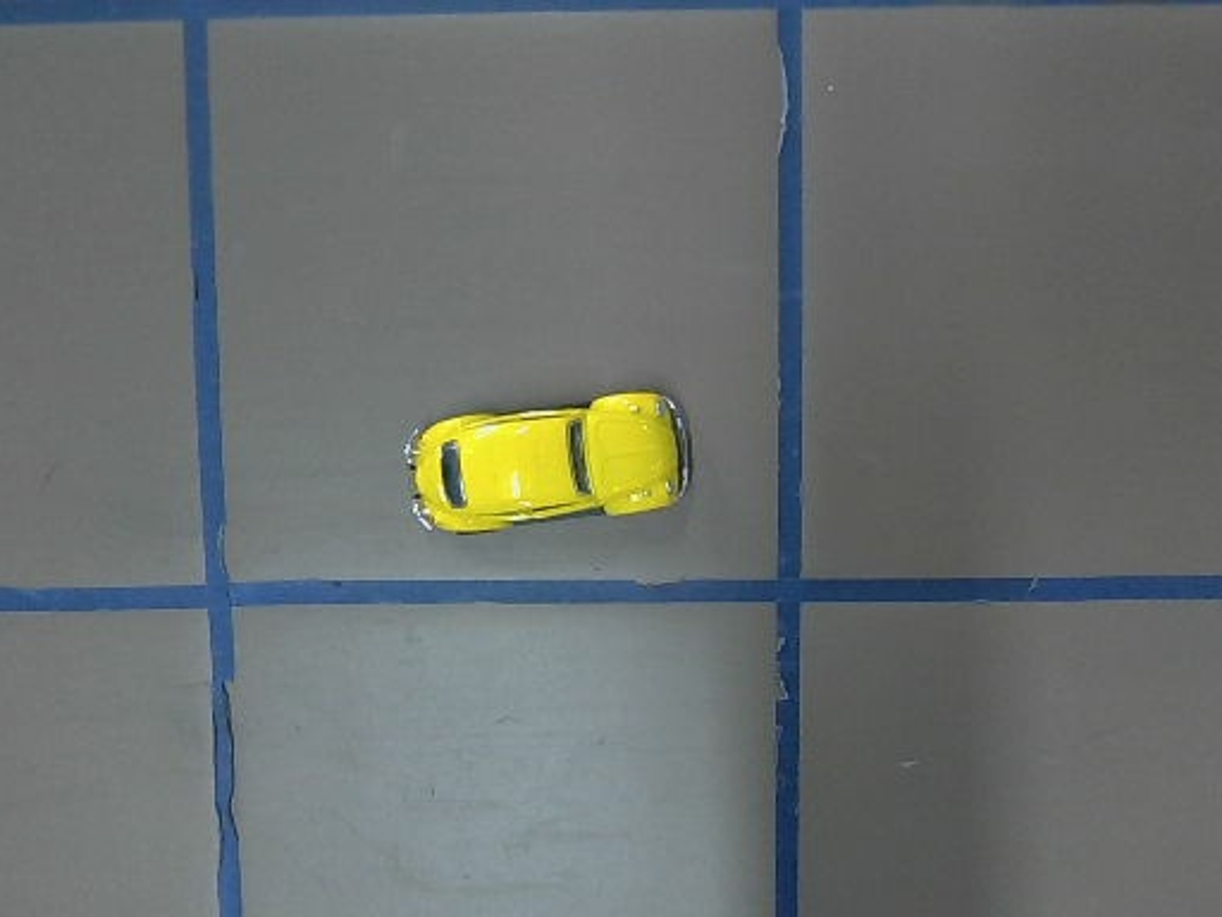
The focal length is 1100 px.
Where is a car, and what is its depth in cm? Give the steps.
Pixel: (614, 454)
Opposite edges: (410, 479), (688, 446)
Span in the image = √((688 - 410)² + (479 - 446)²) = 280 px
Physical span ≈ 11.3 cm
Distance from the camera = focal length × physical span / span in the image = 1100 × 11.3 / 280 = 44.4 cm
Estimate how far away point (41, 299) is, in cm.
45.7
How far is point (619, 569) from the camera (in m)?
0.465
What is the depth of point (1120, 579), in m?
0.460
